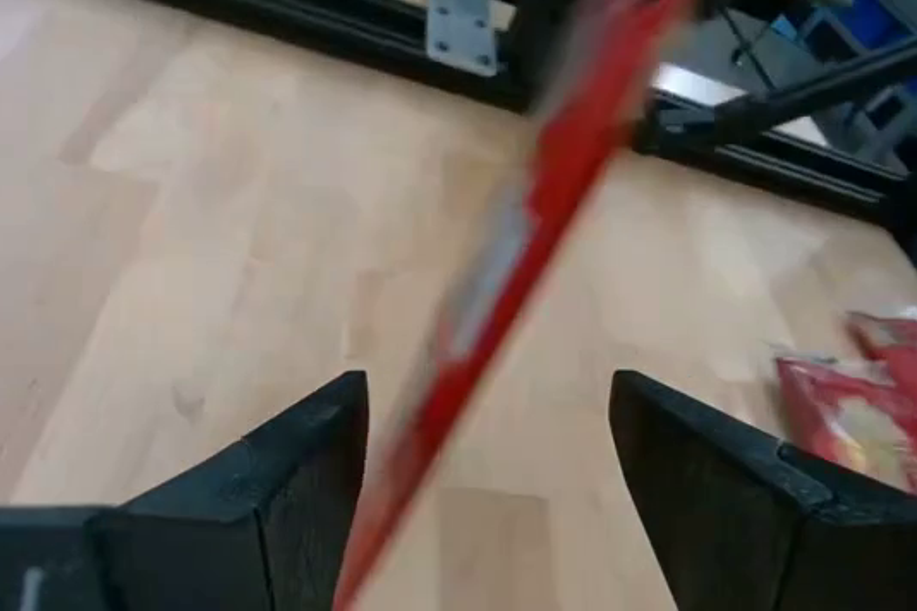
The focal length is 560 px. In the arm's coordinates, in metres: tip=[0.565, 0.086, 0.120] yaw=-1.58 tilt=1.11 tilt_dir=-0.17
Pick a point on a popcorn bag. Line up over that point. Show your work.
Popcorn bag: at (861, 424)
Spot straight below the gripper: (375, 576)
Offset right in the picture ≈ 0.256 m
Offset up in the picture ≈ 0.094 m
Picture right, in the arm's axes = (cos(yaw), sin(yaw)) = (cos(-1.58), sin(-1.58)) = (-0.009, -1.000)
Picture up, in the arm's axes = (-sin(yaw), cos(yaw)) = (1.000, -0.009)
Move = offset right · picture right + offset up · picture up = 0.256 · (-0.009, -1.000) + 0.094 · (1.000, -0.009) = (0.092, -0.257) m
New position = tip + move = (0.565, 0.086) + (0.092, -0.257) = (0.657, -0.171) m
Length of the move = √(0.092² + (-0.257)²) = 0.273 m
Lined up to begin with (within 0.02 m)? 0.273 ≥ 0.02, so no
